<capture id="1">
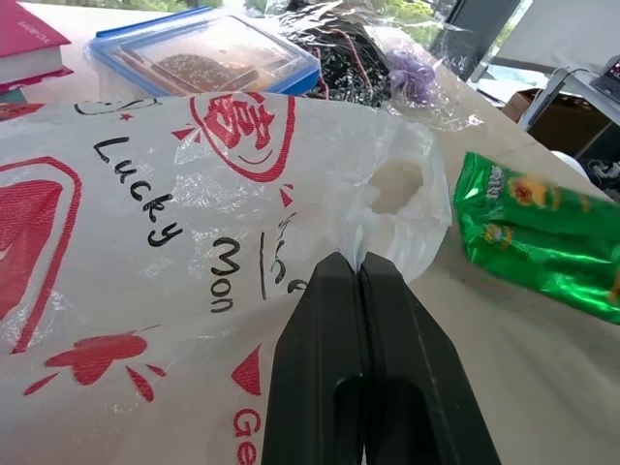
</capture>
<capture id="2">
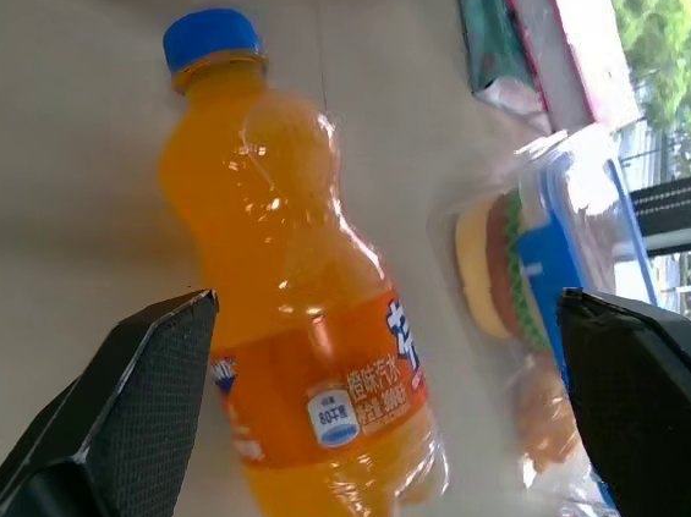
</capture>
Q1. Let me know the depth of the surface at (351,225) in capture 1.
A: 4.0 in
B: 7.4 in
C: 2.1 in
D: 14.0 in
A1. A

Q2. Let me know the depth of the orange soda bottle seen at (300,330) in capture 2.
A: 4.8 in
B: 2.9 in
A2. A

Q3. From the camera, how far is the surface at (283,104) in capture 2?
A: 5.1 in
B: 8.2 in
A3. A

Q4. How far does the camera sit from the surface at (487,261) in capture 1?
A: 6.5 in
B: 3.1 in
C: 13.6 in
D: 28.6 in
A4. C

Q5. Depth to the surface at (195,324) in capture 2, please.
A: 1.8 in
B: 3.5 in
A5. B

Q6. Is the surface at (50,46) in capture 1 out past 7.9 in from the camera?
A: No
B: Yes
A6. B

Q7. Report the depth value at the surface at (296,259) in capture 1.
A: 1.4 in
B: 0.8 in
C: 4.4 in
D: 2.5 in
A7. C

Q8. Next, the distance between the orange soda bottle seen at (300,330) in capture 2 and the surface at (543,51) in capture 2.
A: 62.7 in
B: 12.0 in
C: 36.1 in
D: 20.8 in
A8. B

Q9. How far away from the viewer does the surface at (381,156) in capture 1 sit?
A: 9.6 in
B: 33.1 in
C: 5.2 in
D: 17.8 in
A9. C

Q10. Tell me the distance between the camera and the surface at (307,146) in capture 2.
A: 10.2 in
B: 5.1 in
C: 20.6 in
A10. B

